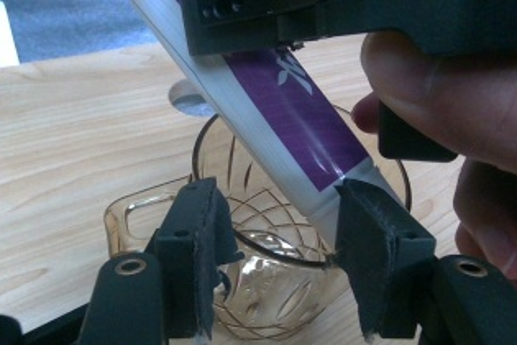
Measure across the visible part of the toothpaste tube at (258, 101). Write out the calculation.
True size ≈ 2.9 cm
Edges: (229, 126), (300, 67)
Size in pixels = √((300 - 229)² + (126 - 67)²) = 92 px
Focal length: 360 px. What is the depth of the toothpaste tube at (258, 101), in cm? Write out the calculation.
Depth = focal length · true size / size in pixels = 360 · 2.9 / 92 = 11.3 cm
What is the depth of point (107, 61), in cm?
30.6
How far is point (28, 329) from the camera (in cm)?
17.2
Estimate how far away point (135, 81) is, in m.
0.30
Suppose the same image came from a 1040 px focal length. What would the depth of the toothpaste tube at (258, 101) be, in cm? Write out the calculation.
Depth = focal length · true size / size in pixels = 1040 · 2.9 / 92 = 32.8 cm
